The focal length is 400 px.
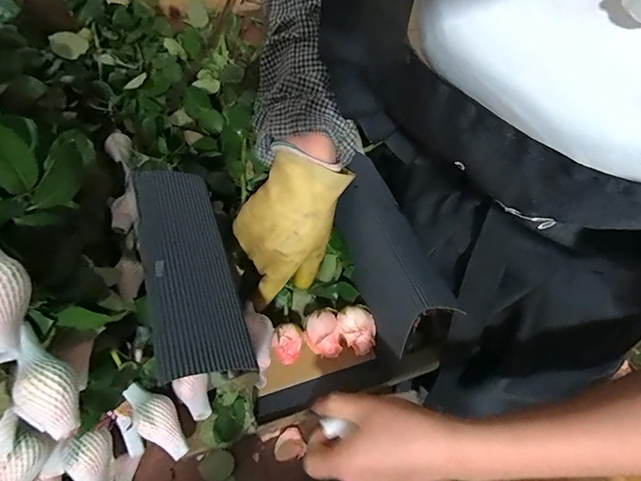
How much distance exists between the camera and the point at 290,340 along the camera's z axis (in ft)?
1.408

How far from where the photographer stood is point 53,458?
0.355m

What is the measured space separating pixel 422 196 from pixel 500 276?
10.7 cm

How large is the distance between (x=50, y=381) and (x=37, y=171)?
0.472ft

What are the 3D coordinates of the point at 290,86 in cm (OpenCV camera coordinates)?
(-2.6, -13.7, 35.6)

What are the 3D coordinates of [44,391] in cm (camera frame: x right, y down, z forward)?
(-18.1, 9.9, 26.6)

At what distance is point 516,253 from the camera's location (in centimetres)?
34.9

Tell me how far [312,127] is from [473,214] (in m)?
0.166

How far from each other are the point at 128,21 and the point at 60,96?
0.323m

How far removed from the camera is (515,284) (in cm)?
35.9

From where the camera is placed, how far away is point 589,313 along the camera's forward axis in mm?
356

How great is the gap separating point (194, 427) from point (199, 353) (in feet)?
0.598

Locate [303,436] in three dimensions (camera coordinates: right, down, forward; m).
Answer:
(-0.018, 0.207, 0.421)

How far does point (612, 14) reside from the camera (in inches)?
6.61

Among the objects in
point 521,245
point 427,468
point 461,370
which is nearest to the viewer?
point 427,468

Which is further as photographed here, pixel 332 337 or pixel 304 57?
pixel 332 337

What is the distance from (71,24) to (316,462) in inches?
49.68

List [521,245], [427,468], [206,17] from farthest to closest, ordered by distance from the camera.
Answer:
1. [206,17]
2. [521,245]
3. [427,468]

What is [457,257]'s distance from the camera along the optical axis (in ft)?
1.288

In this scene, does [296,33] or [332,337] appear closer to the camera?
[296,33]

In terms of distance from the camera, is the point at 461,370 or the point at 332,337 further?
the point at 461,370

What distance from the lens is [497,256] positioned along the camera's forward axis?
35.4 cm

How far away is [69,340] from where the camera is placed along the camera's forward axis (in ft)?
1.056
